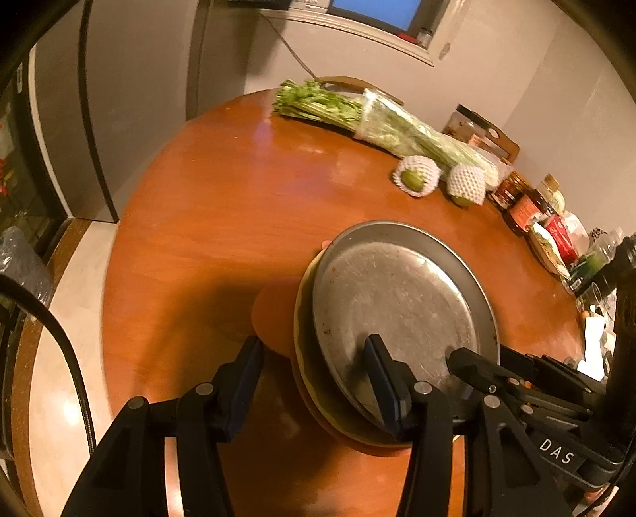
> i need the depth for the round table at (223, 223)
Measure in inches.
7.2
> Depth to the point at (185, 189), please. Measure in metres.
0.192
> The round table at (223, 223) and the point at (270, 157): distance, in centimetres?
11.7
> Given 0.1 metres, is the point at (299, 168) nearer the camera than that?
no
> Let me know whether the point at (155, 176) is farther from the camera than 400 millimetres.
no
